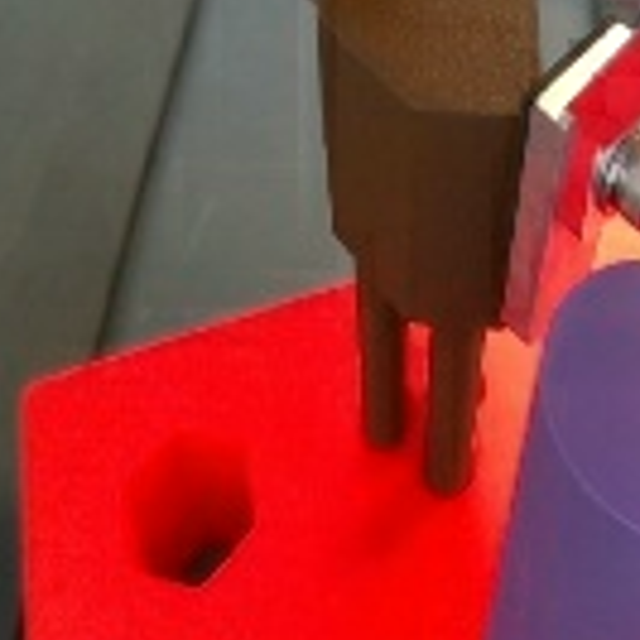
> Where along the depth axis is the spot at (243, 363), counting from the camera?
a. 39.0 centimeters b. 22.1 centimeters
b.
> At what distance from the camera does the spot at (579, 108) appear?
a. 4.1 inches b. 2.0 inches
a.
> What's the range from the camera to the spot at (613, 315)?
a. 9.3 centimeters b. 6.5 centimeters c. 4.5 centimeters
a.
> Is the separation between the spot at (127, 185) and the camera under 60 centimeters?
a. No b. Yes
b.
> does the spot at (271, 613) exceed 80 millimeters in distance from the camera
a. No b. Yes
b.
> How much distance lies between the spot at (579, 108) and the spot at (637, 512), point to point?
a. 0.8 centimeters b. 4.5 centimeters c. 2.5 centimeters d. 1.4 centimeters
b.
